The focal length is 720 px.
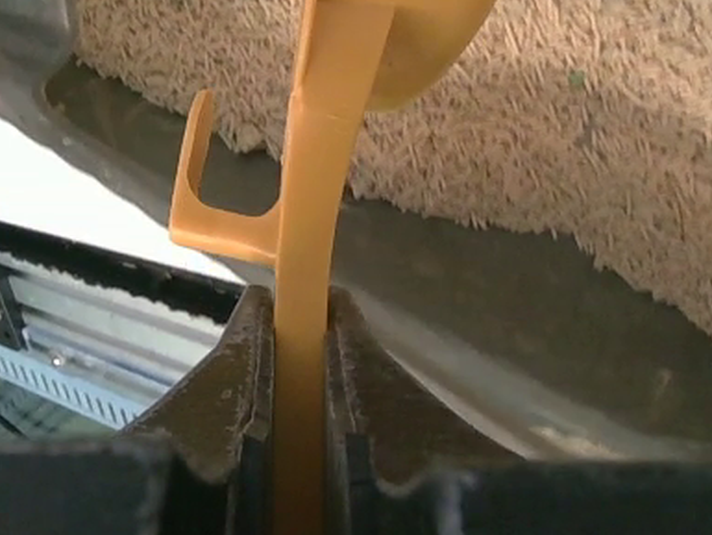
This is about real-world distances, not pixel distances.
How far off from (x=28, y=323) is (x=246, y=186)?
0.999 feet

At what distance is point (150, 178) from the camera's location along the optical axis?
0.224m

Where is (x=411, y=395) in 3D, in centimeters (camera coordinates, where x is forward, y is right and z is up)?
(10.0, 0.7, -1.7)

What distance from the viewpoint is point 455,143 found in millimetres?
237

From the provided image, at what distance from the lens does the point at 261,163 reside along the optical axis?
25.5 centimetres

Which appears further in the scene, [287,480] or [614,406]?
[614,406]

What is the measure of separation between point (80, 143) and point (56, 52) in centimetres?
3.0

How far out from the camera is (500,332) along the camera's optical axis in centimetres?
22.6

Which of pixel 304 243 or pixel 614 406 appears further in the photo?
pixel 614 406

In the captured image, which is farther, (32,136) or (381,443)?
(32,136)

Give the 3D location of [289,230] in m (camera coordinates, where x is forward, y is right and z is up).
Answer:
(0.108, -0.010, 0.006)

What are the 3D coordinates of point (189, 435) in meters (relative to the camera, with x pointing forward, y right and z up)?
(0.083, -0.019, -0.019)

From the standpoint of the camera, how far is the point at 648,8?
19.0 cm

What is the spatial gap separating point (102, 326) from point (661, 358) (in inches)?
12.74

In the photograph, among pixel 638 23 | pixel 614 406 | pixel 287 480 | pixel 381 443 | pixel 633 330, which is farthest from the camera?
pixel 633 330

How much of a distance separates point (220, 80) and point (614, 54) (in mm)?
133

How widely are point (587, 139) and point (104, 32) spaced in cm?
17.8

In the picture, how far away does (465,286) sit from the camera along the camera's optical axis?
23.7 centimetres

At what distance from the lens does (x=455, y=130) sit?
23.4 cm

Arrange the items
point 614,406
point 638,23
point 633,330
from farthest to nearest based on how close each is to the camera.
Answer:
point 633,330
point 614,406
point 638,23

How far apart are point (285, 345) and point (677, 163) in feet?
0.498

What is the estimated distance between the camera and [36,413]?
550 millimetres

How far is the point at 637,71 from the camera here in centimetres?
20.2
